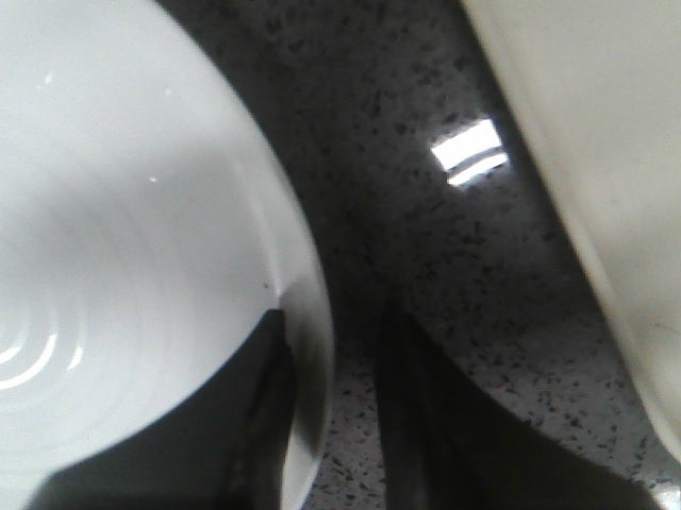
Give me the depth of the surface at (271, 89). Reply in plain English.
I'd estimate 0.108 m.
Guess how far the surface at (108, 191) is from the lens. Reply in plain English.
It's about 0.120 m away.
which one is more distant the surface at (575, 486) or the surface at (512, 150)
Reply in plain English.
The surface at (512, 150) is further.
